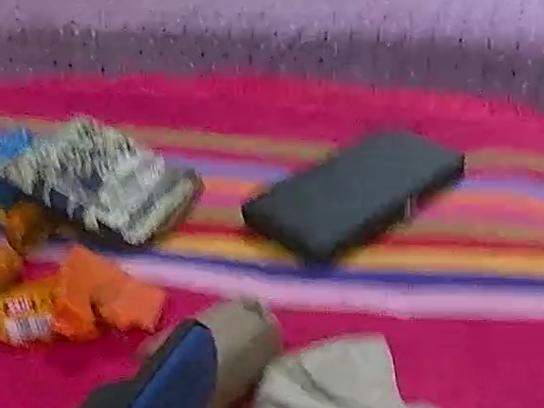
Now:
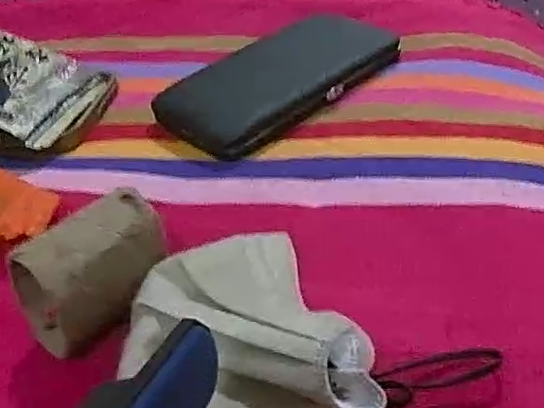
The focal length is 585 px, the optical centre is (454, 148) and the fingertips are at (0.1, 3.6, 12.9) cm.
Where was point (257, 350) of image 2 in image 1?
out of view
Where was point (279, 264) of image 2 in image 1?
[379, 365]
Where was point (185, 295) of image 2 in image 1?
[302, 390]
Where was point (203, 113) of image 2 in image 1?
[293, 222]
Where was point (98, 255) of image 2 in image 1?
[231, 357]
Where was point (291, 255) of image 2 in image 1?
[389, 357]
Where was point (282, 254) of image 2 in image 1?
[381, 356]
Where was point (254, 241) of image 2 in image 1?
[356, 345]
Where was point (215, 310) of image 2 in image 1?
[328, 404]
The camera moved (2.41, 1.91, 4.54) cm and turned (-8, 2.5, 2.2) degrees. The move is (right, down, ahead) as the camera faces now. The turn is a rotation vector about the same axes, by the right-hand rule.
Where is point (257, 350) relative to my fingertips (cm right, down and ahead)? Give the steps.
In image 1: out of view, so can't triangulate
Depth ≈ 15.4 cm
Right of the camera ≈ -5.6 cm
Down from the camera ≈ 5.8 cm
From the fingertips = (right, down, depth) - fingertips = (-5.6, 5.8, 15.4) - (0.1, 3.6, 12.9) = (-5.7, 2.2, 2.5) cm
Between the fingers? no
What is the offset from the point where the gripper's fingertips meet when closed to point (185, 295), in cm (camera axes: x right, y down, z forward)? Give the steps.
In image 1: (302, 390)
Lens distortion: too large to triangulate
Depth ≈ 17.2 cm
Right of the camera ≈ -8.8 cm
Down from the camera ≈ 4.8 cm
From the fingertips = (right, down, depth) - fingertips = (-8.8, 4.8, 17.2) - (0.1, 3.6, 12.9) = (-8.9, 1.2, 4.3) cm
Between the fingers? no
